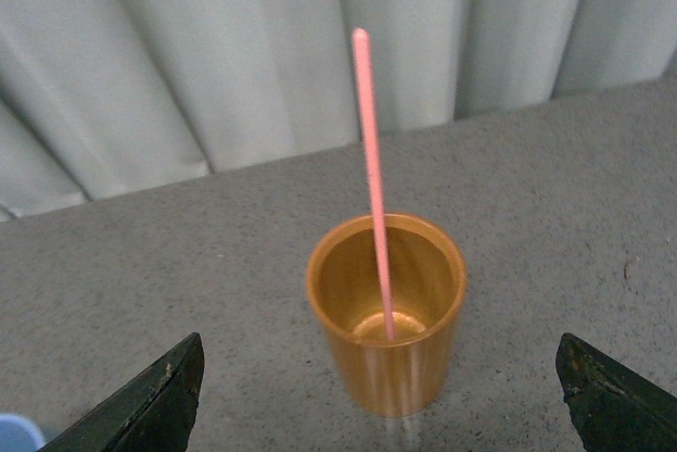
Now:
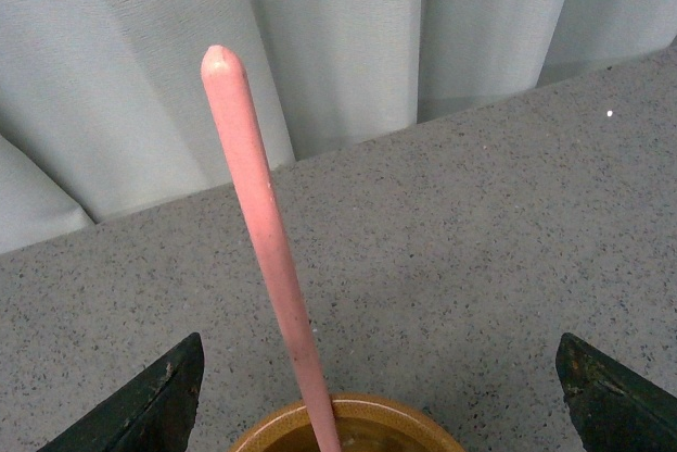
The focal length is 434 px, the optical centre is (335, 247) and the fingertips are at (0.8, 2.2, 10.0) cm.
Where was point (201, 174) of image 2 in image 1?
[293, 142]
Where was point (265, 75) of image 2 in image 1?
[344, 67]
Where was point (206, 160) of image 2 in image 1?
[298, 132]
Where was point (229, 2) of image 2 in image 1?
[328, 5]
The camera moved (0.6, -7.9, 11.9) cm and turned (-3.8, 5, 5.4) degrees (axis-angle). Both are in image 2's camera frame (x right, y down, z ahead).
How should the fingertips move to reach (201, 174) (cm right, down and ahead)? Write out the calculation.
Match in image 1: (293, 142)
Lens distortion: small
With the camera's turn undone = (293, 142) rotated by (3.8, -5, -5.4) degrees = (242, 116)
Shift in y = 116 - 174 = -58 px
Pixels from centre = 116 - 247 = -131 px
Depth = (focal length * move down - pixels from centre * move ahead) / shift = (434 * (-7.9) - (-131) * 11.9) / (-58) = (-3428.6 - (-1558.9)) / (-58) = -1869.7 / (-58) = 32.2 cm
Right of the camera = (x - centre x) * depth / focal length = (201 - 335) * 32.2 / 434 = -9.9 cm
Down from the camera = (y - centre y) * depth / focal length = (174 - 247) * 32.2 / 434 = -5.4 cm
From the fingertips = (right, down, depth) - fingertips = (-9.9, -5.4, 32.2) - (0.8, 2.2, 10.0) = (-10.7, -7.6, 22.2) cm
Between the fingers? no
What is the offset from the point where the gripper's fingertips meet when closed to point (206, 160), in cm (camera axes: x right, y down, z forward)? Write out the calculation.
Match in image 1: (298, 132)
Lens distortion: small
With the camera's turn undone = (298, 132) rotated by (3.8, -5, -5.4) degrees = (246, 105)
Shift in y = 105 - 160 = -55 px
Pixels from centre = 105 - 247 = -142 px
Depth = (focal length * move down - pixels from centre * move ahead) / shift = (434 * (-7.9) - (-142) * 11.9) / (-55) = (-3428.6 - (-1689.8)) / (-55) = -1738.8 / (-55) = 31.6 cm
Right of the camera = (x - centre x) * depth / focal length = (206 - 335) * 31.6 / 434 = -9.4 cm
Down from the camera = (y - centre y) * depth / focal length = (160 - 247) * 31.6 / 434 = -6.3 cm
From the fingertips = (right, down, depth) - fingertips = (-9.4, -6.3, 31.6) - (0.8, 2.2, 10.0) = (-10.2, -8.5, 21.6) cm
Between the fingers? no
